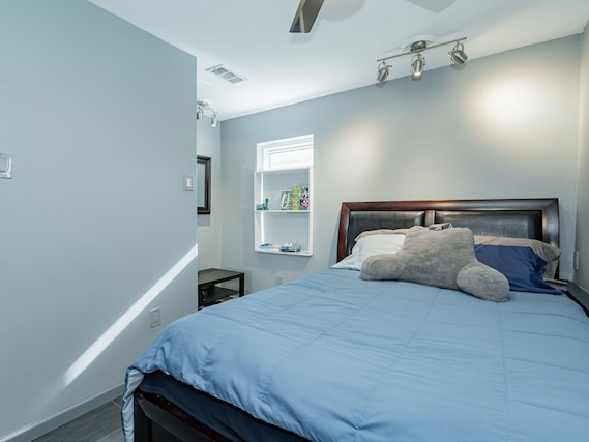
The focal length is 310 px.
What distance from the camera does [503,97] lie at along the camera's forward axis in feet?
8.00

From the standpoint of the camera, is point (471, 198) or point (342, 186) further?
point (342, 186)

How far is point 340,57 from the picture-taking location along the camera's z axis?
2475 mm

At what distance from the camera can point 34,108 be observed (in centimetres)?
158

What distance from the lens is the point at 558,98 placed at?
227cm

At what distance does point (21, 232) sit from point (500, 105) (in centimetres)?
327

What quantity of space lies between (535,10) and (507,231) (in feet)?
4.65

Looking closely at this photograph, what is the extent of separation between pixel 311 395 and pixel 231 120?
3.66 meters

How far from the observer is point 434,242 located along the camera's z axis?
1910mm

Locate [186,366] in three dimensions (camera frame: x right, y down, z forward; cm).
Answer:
(-38, 51, 107)

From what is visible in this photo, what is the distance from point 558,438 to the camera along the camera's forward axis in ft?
2.03

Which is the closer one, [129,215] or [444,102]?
[129,215]

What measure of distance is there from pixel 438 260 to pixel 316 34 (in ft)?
5.58

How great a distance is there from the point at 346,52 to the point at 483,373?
7.57 feet

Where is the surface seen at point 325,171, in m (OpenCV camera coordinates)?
(0.32, -0.52, 3.25)

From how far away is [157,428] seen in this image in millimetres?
1203

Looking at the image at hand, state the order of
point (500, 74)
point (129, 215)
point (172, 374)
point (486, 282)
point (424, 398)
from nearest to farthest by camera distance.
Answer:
point (424, 398) → point (172, 374) → point (486, 282) → point (129, 215) → point (500, 74)

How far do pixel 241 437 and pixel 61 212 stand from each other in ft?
5.10

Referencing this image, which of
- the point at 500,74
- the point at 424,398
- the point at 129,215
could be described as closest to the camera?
the point at 424,398

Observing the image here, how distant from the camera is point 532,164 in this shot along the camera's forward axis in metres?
2.36

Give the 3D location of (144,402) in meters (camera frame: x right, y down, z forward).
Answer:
(-0.61, 0.74, 1.23)

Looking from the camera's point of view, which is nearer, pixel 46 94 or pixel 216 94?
pixel 46 94

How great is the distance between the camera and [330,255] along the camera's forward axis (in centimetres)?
323
